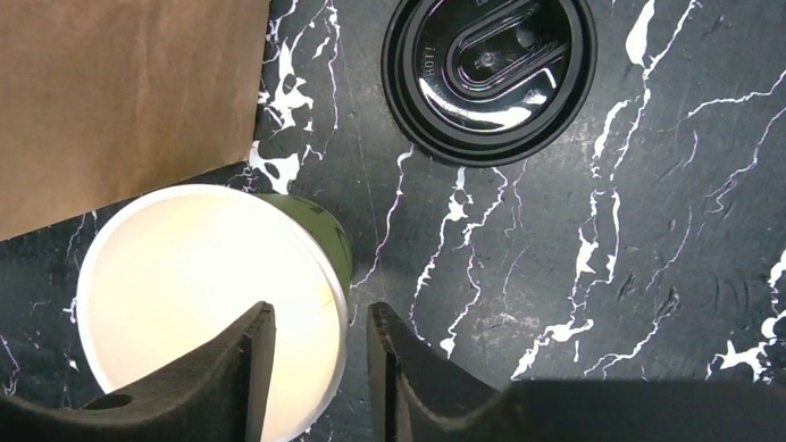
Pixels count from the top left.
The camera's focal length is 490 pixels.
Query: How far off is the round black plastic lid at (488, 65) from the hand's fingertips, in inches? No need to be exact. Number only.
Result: 5
